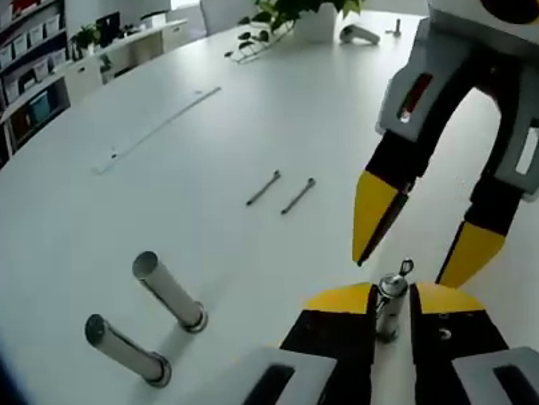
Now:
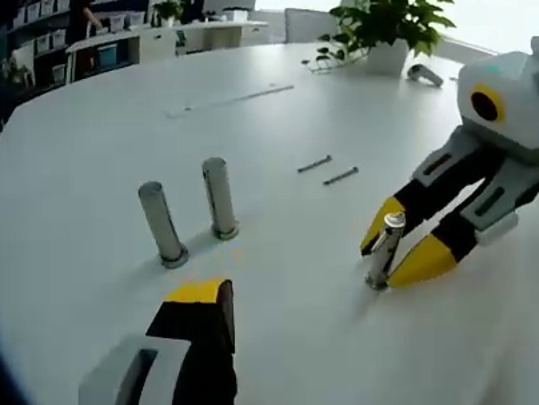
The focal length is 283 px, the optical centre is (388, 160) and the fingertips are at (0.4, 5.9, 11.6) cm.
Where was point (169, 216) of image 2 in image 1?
[128, 341]
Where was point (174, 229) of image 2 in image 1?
[140, 349]
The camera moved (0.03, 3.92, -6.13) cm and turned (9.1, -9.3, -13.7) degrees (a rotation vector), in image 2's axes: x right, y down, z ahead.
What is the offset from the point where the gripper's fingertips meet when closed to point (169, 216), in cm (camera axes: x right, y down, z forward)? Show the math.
In image 1: (128, 341)
Lens distortion: too large to triangulate
Estimated depth ≈ 15.1 cm
Right of the camera ≈ -15.3 cm
Down from the camera ≈ 3.9 cm
Offset = (right, down, depth) - fingertips = (-15.3, 3.9, 15.1) - (0.4, 5.9, 11.6) = (-15.7, -2.0, 3.5) cm
Would closing now pinch that exact spot? no
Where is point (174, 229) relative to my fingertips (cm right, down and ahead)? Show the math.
In image 1: (140, 349)
Lens distortion: too large to triangulate
Estimated depth ≈ 15.7 cm
Right of the camera ≈ -15.6 cm
Down from the camera ≈ 5.0 cm
Offset = (right, down, depth) - fingertips = (-15.6, 5.0, 15.7) - (0.4, 5.9, 11.6) = (-16.0, -0.9, 4.1) cm
Would closing now pinch that exact spot? no
